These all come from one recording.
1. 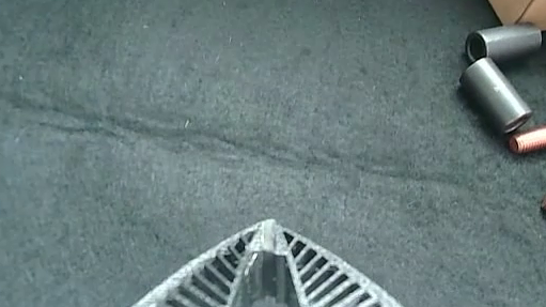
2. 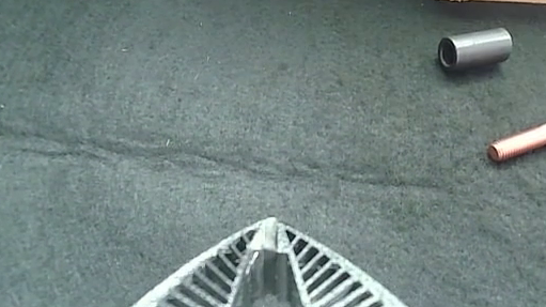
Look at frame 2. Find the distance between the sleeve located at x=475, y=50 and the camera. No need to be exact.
24 centimetres
